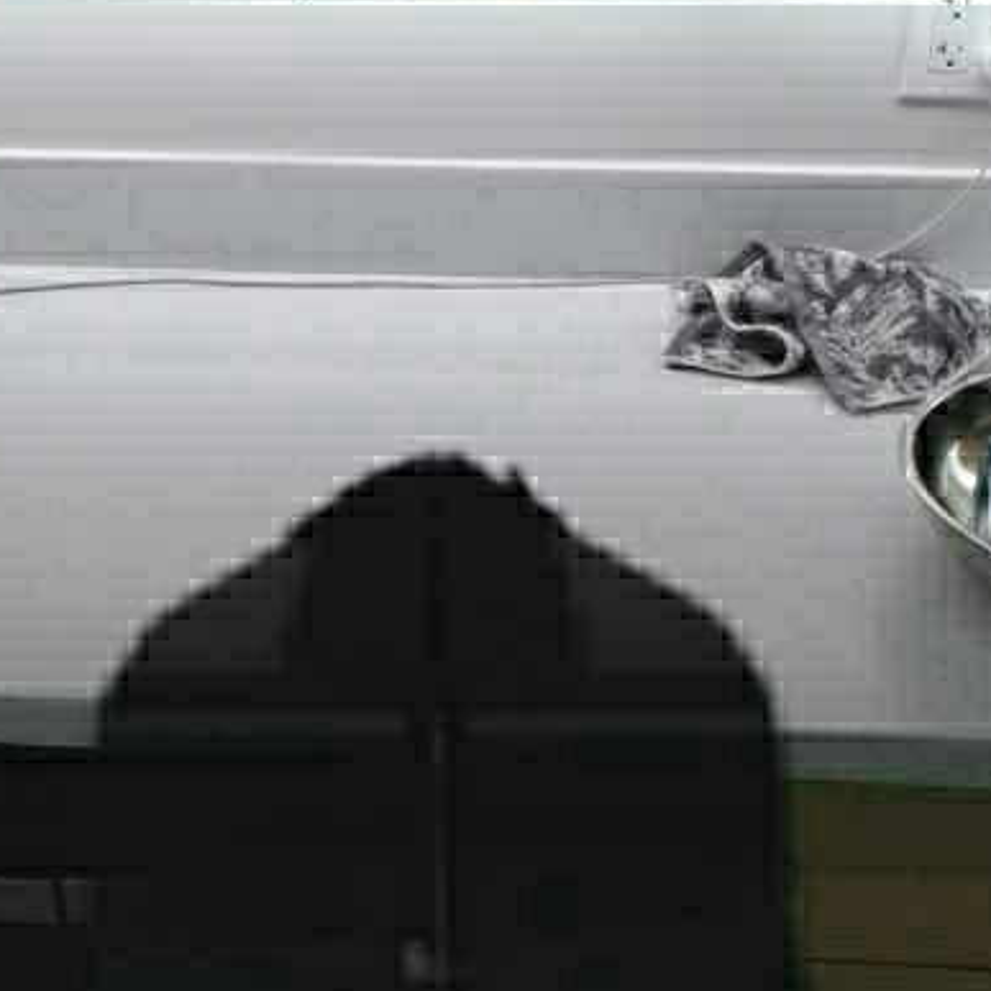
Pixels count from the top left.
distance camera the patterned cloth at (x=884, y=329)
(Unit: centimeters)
114.0

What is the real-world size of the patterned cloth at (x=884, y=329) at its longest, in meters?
0.202

